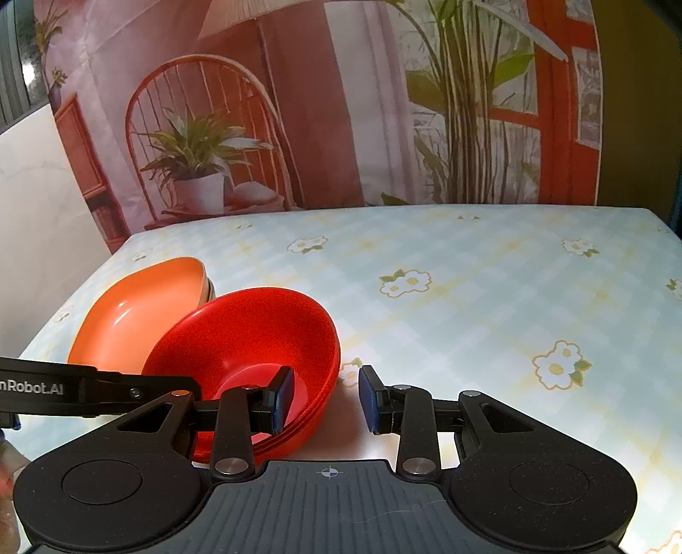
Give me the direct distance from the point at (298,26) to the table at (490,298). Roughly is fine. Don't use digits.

Forty-four centimetres.

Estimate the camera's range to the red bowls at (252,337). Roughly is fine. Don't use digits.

Nineteen centimetres.

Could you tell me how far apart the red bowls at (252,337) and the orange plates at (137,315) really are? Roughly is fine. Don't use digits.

Seventeen centimetres.

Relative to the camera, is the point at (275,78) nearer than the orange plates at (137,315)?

No.

